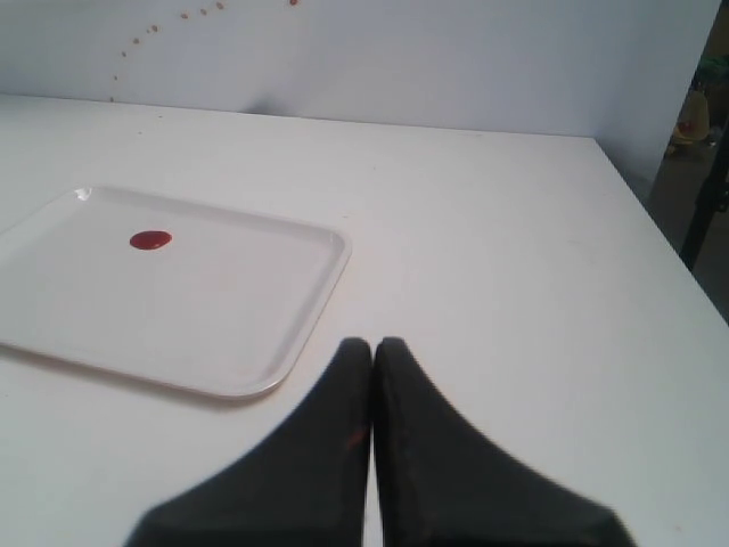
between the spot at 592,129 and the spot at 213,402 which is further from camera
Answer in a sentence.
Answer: Of the pair the spot at 592,129 and the spot at 213,402, the one farther out is the spot at 592,129.
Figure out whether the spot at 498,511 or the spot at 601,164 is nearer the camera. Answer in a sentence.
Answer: The spot at 601,164 and the spot at 498,511 differ in depth, and the closer of them is the spot at 498,511.
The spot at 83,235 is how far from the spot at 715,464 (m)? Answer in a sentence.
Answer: The 3D distance between the spot at 715,464 and the spot at 83,235 comes to 0.462 metres.
